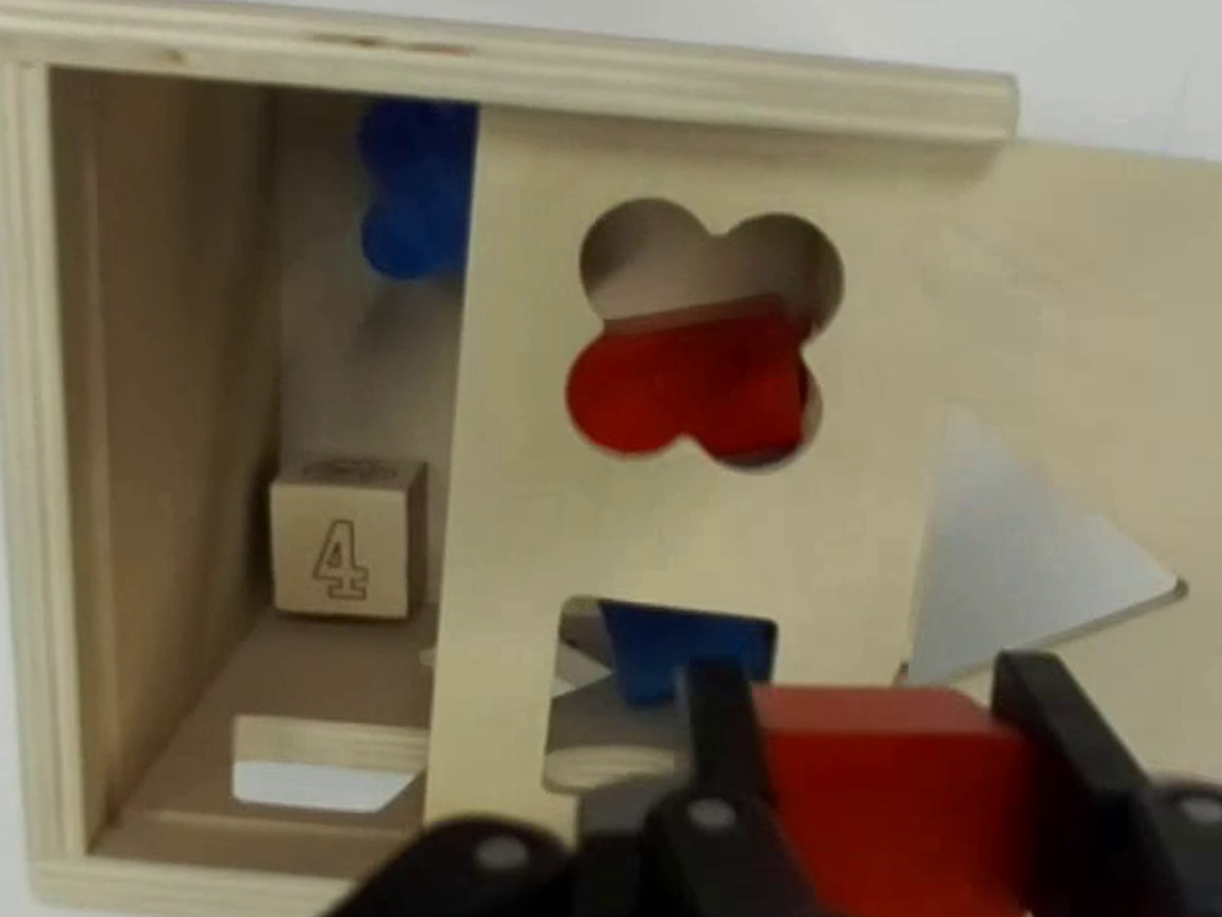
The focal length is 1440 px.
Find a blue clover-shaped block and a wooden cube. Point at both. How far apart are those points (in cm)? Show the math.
Blue clover-shaped block: pixel (414, 183), depth ≈ 28.1 cm
Wooden cube: pixel (345, 535), depth ≈ 32.2 cm
Gap across the image ≈ 7.1 cm
Depth gap = 32.2 - 28.1 = 4.1 cm
Straight-line distance = √(gap across the image² + depth gap²) = √(7.1² + 4.1²) = 8.2 cm
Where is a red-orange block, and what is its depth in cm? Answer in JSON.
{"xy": [899, 841], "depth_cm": 15.3}
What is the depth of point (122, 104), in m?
0.220
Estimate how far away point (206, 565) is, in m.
0.284
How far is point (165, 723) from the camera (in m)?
0.264
